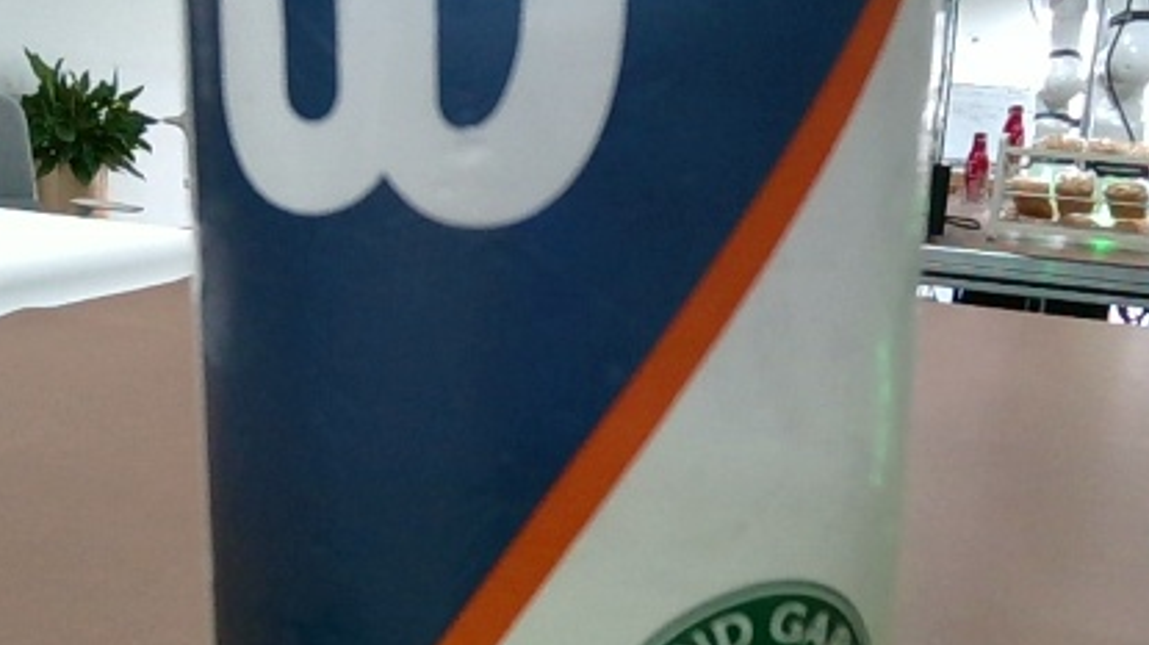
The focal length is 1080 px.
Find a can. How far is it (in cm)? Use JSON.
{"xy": [566, 319], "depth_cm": 7.3}
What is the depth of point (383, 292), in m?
0.075
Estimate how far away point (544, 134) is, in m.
0.071
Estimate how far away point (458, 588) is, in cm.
7.7
